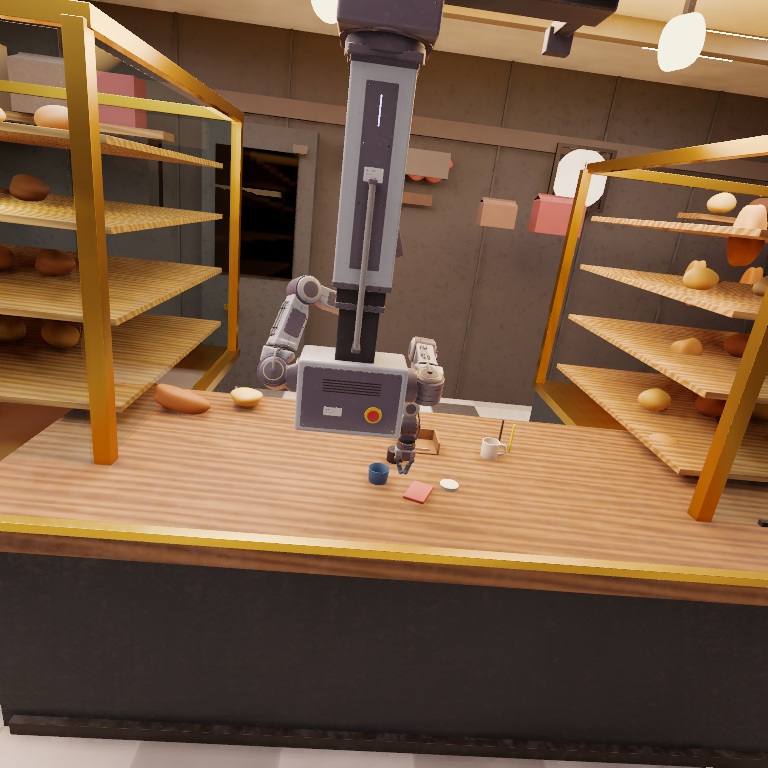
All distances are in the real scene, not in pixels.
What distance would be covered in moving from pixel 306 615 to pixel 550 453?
1.285 m

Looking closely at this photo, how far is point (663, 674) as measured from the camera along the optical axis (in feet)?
6.320

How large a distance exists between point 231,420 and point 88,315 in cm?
80.2

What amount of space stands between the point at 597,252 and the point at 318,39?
10.734ft

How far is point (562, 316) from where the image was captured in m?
5.455

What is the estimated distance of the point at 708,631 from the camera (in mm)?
1865

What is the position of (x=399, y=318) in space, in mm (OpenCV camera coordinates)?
(160, -678, 5416)

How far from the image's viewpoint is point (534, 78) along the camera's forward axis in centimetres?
472.4

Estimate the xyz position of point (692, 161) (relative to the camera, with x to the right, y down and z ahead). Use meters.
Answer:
(1.335, -0.963, 2.265)

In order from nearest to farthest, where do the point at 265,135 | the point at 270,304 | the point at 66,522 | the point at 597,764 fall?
the point at 66,522 → the point at 597,764 → the point at 265,135 → the point at 270,304

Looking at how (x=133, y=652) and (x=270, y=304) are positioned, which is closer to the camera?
(x=133, y=652)

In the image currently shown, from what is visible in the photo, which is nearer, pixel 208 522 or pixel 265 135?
pixel 208 522

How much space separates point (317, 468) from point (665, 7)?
348.4cm

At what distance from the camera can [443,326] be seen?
5460 mm

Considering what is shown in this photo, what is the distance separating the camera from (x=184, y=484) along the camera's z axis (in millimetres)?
1805

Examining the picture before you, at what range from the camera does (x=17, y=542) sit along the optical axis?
5.014ft

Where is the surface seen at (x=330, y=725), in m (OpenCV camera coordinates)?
(-0.200, 1.275, 1.954)

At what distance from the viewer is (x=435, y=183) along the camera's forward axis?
4.991 metres

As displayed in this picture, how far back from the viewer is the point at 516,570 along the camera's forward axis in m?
1.624

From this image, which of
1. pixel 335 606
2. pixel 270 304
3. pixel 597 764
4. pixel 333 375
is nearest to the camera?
pixel 333 375

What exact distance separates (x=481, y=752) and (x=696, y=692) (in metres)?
0.838

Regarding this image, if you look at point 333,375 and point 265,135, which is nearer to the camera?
point 333,375

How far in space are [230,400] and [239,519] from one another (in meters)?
1.002
